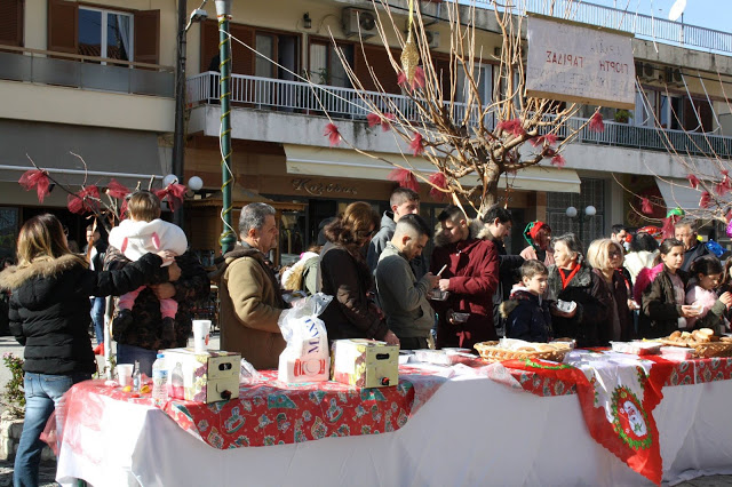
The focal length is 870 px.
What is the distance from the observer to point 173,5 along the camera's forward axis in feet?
57.7

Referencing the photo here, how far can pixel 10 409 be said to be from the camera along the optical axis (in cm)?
640

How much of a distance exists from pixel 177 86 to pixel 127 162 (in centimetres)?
183

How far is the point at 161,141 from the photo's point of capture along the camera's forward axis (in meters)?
17.6

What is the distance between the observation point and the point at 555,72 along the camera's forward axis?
21.0ft

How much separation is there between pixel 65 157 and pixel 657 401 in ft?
44.2

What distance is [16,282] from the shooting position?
439cm

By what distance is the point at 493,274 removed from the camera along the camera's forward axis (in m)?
6.21

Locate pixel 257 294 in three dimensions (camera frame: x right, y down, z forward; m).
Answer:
(-0.56, 0.26, 4.50)

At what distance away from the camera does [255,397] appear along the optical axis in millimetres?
3928

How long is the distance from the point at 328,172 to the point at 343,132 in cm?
101

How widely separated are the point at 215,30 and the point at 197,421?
15646 millimetres

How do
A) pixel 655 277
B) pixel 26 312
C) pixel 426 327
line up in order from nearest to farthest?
1. pixel 26 312
2. pixel 426 327
3. pixel 655 277

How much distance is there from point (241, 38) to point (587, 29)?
506 inches

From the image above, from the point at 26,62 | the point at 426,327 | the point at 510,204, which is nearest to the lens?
the point at 426,327

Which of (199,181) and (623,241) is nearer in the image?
(623,241)

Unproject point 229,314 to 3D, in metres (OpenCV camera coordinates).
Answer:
(-0.73, 0.38, 4.64)

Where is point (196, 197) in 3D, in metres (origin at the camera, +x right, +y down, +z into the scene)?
(-3.52, -0.96, 17.94)

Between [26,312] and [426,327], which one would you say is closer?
[26,312]

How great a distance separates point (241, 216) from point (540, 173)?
17.2 metres

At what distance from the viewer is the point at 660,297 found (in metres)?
7.03

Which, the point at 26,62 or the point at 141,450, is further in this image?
the point at 26,62

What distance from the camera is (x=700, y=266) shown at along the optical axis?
7324 millimetres
